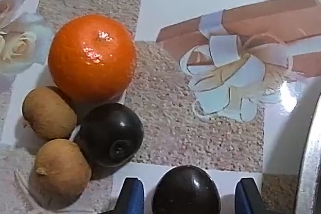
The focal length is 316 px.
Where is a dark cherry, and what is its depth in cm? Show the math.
Position in the image: (186, 201)
Edge pixels: (153, 194), (219, 199)
Size in the image = √((219 - 153)² + (199 - 194)²) = 66 px
Actual size ≈ 2.6 cm
Distance = focal length · actual size / size in the image = 316 · 2.6 / 66 = 12.4 cm
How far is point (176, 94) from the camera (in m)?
0.150
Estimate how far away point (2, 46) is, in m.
0.165
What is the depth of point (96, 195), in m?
0.138
